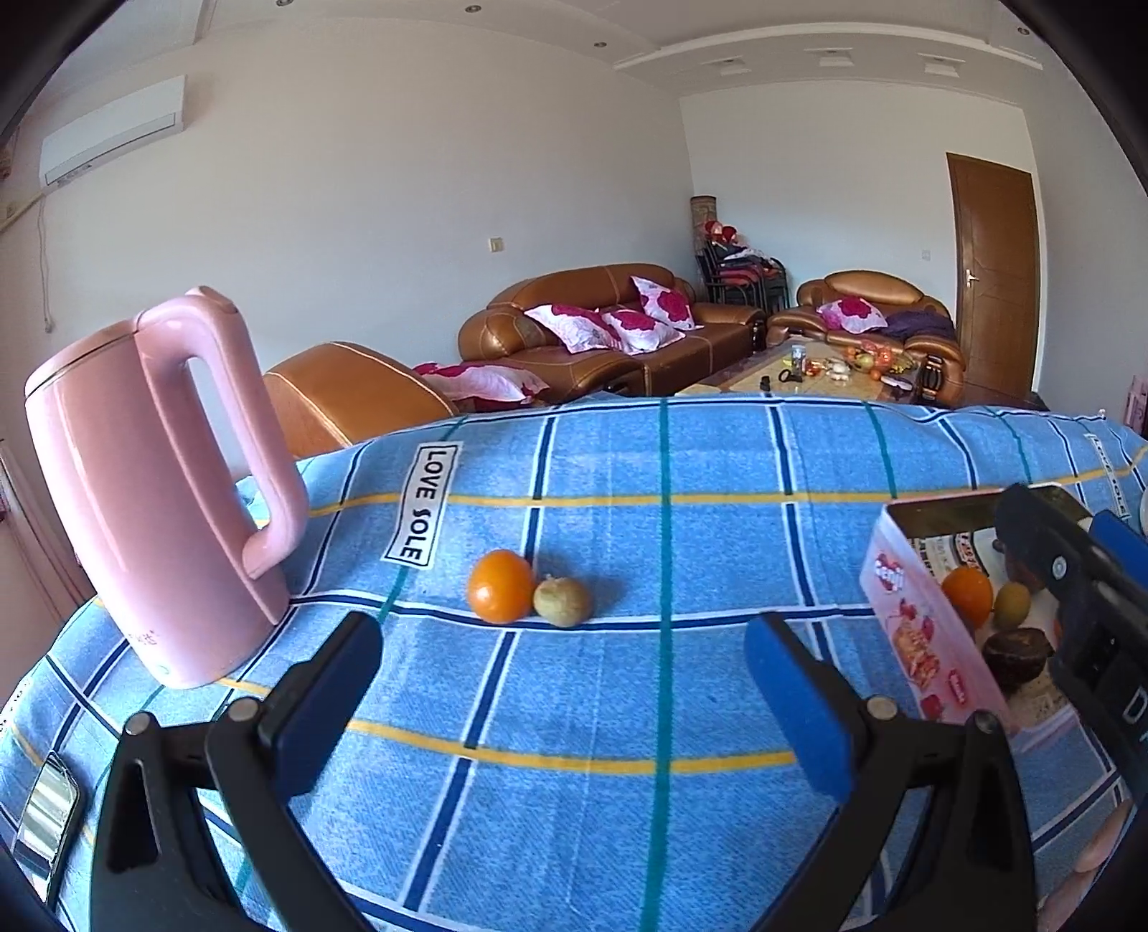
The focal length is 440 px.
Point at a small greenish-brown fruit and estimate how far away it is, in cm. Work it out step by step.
Position in the image: (564, 601)
Endpoints: (532, 602), (591, 602)
Size in the image = 591 - 532 = 59 px
Actual size ≈ 3.0 cm
Depth = focal length · actual size / size in the image = 440 · 3.0 / 59 = 22.4 cm
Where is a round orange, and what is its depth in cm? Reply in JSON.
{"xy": [501, 585], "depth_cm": 21.7}
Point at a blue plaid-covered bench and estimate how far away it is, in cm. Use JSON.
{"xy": [646, 459], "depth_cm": 27.7}
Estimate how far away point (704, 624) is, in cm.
20.7
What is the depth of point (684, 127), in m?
3.250
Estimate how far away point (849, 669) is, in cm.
16.1
